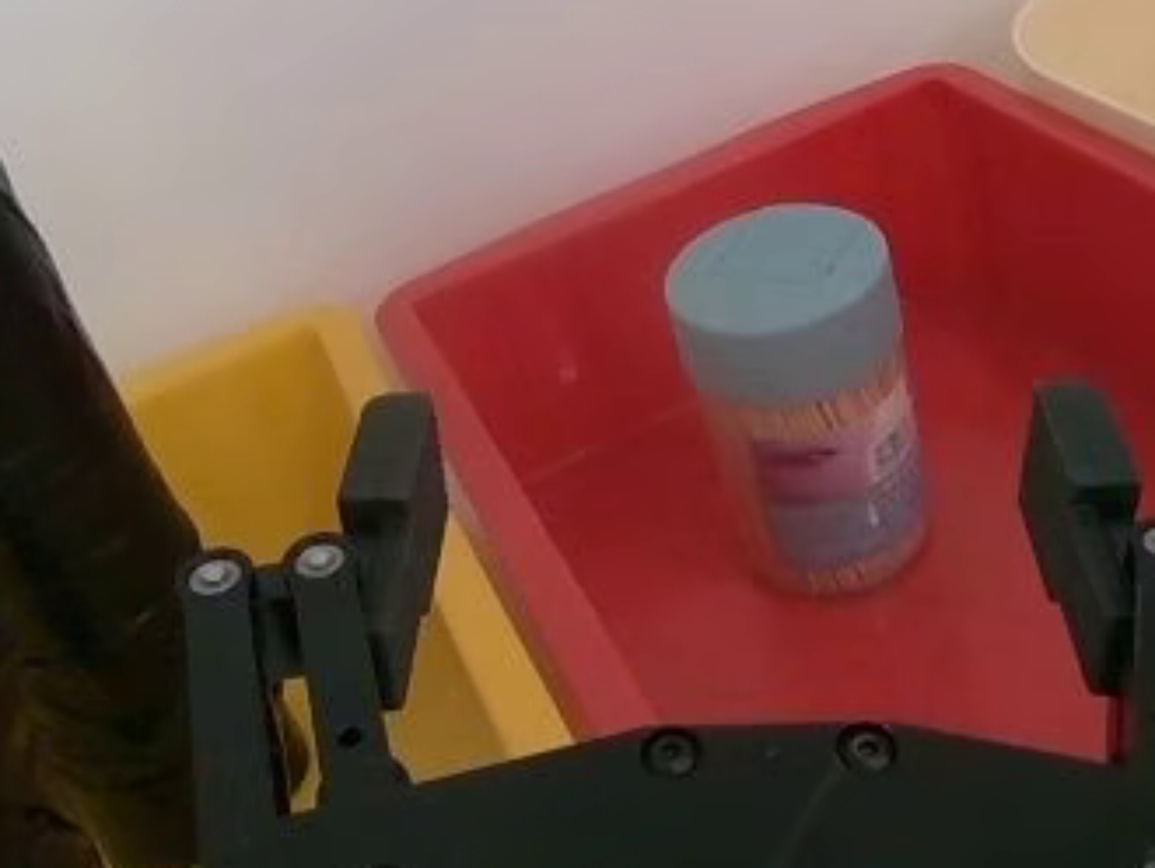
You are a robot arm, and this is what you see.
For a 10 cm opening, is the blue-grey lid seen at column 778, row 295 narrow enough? yes
